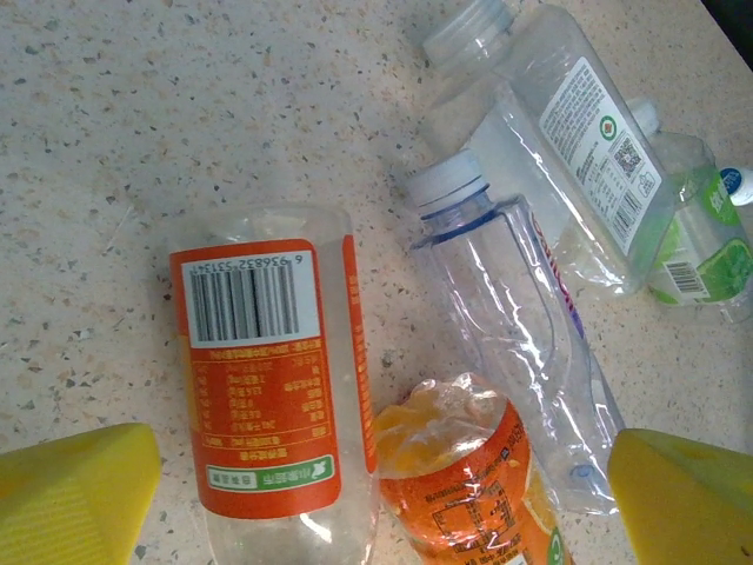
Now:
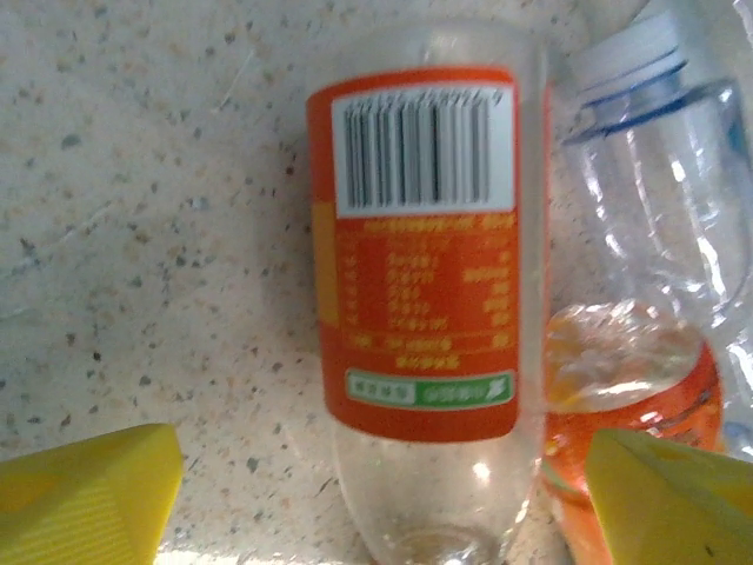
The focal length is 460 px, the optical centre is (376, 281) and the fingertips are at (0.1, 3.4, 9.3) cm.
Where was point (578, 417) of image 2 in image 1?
[410, 480]
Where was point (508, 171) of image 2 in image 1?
[313, 308]
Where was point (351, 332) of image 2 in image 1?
[207, 435]
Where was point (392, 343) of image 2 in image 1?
[236, 442]
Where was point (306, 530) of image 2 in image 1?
out of view
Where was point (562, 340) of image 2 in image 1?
[415, 413]
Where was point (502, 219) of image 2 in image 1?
[311, 343]
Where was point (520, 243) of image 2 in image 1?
[328, 358]
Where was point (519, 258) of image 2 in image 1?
[328, 369]
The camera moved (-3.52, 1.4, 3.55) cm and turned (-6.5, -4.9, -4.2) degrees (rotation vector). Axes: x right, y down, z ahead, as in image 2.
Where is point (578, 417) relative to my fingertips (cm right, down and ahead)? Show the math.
Match in image 1: (410, 480)
Lens distortion: small
Corrected for the turn = (410, 480) rotated by (6.5, 4.9, 4.2) degrees = (435, 425)
Shift in x = 435 − 578 = -143 px
Pixels from centre = 435 − 376 = 59 px
Depth = (focal length × move right − pixels from centre × move ahead) ÷ shift = (460 × (-3.52) − 59 × 3.55) ÷ (-143) = (-1619.2 − 209.45) ÷ (-143) = -1828.65 ÷ (-143) = 12.8 cm
Right of the camera = (x − centre x) × depth ÷ focal length = (578 − 376) × 12.8 ÷ 460 = 5.6 cm
Down from the camera = (y − centre y) × depth ÷ focal length = (417 − 281) × 12.8 ÷ 460 = 3.8 cm
From the fingertips = (right, down, depth) − fingertips = (5.6, 3.8, 12.8) − (0.1, 3.4, 9.3) = (5.5, 0.4, 3.5) cm
Between the fingers? no
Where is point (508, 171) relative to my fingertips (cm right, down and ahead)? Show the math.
Match in image 1: (313, 308)
Lens distortion: small
Corrected for the turn = (313, 308) rotated by (6.5, 4.9, 4.2) degrees = (353, 253)
Shift in x = 353 − 508 = -155 px
Pixels from centre = 353 − 376 = -23 px
Depth = (focal length × move right − pixels from centre × move ahead) ÷ shift = (460 × (-3.52) − (-23) × 3.55) ÷ (-155) = (-1619.2 − (-81.65)) ÷ (-155) = -1537.55 ÷ (-155) = 9.9 cm
Right of the camera = (x − centre x) × depth ÷ focal length = (508 − 376) × 9.9 ÷ 460 = 2.8 cm
Down from the camera = (y − centre y) × depth ÷ focal length = (171 − 281) × 9.9 ÷ 460 = -2.4 cm
From the fingertips = (right, down, depth) − fingertips = (2.8, -2.4, 9.9) − (0.1, 3.4, 9.3) = (2.7, -5.8, 0.6) cm
Between the fingers? no
